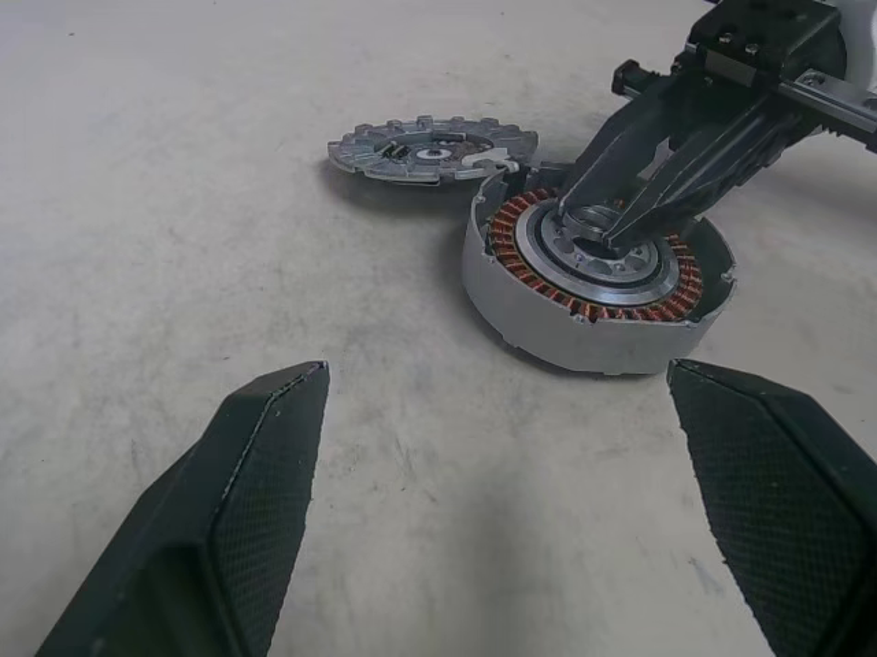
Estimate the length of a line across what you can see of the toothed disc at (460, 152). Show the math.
Actual size ≈ 7.8 cm
Edges: (328, 147), (533, 155)
Size in the image = √((533 − 328)² + (155 − 147)²) = 205 px
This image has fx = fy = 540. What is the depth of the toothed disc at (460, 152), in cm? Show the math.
Distance from the camera = focal length × actual size / size in the image = 540 × 7.8 / 205 = 20.5 cm
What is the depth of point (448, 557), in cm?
12.1
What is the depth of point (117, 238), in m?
0.176
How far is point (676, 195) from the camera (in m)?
0.168
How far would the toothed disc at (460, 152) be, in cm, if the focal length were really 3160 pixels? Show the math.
Distance from the camera = focal length × actual size / size in the image = 3160 × 7.8 / 205 = 120.2 cm
